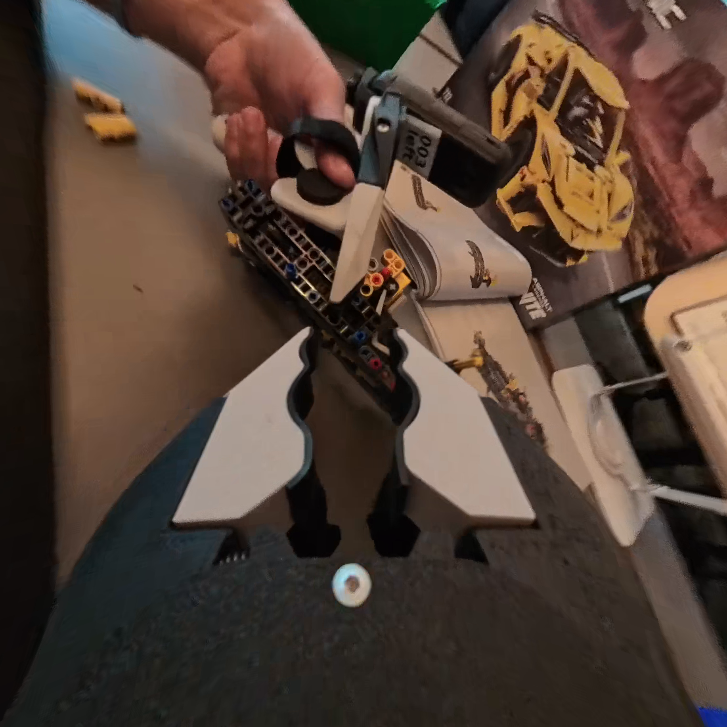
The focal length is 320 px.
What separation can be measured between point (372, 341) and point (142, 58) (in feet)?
0.949

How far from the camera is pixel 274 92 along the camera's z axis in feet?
0.645

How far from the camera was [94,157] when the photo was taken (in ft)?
0.639

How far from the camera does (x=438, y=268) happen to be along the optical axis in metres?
0.302

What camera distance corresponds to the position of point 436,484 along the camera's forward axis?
0.227ft

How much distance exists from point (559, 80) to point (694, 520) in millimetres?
2709

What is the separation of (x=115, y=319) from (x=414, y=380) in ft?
0.552

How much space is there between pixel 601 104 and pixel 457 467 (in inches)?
18.50

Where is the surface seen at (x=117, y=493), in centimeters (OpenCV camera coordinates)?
(-11.5, 6.1, 14.6)

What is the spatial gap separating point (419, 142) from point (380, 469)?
9.44 inches

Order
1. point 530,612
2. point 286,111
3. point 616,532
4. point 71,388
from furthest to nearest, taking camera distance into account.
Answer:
point 616,532 > point 286,111 > point 71,388 > point 530,612

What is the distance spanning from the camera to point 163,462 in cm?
7.3

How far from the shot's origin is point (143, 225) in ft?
0.647

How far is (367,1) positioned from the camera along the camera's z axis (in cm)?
38.1

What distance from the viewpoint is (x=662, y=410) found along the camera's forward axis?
210.6 cm

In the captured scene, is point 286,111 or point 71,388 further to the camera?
point 286,111

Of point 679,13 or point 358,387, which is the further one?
point 679,13

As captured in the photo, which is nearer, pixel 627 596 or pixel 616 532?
pixel 627 596

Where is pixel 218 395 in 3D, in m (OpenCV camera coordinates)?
(-0.086, 0.019, 0.187)

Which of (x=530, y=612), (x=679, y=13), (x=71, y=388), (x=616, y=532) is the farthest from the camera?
(x=616, y=532)

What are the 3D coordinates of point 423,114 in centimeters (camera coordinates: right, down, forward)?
(4.1, -17.0, 22.1)

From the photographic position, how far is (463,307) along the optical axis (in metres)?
0.367

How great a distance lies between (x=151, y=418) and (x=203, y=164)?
0.635 ft
